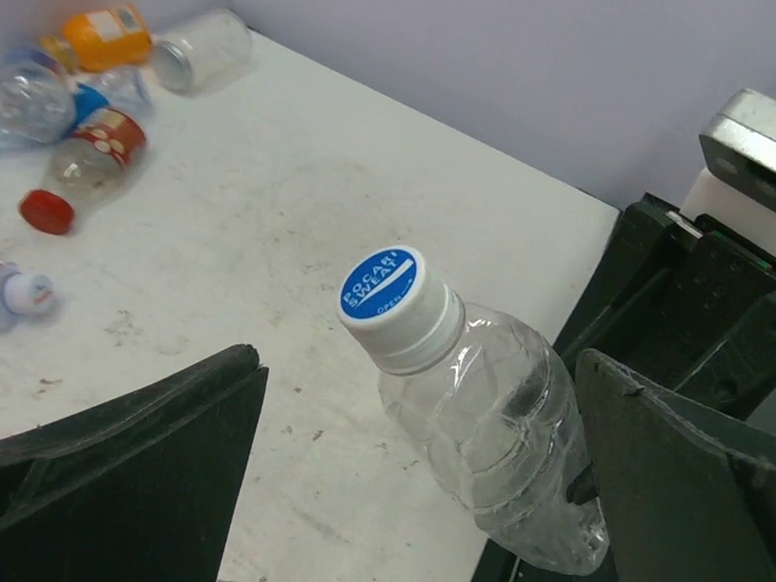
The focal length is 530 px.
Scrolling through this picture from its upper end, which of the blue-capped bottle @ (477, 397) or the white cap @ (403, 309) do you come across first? the white cap
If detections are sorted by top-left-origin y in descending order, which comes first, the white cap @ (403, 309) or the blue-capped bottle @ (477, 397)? the blue-capped bottle
